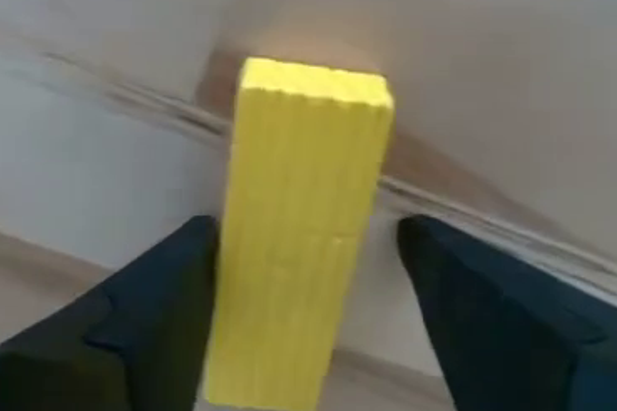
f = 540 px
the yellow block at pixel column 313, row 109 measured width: 2 centimeters
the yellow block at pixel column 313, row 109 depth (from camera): 8 centimeters
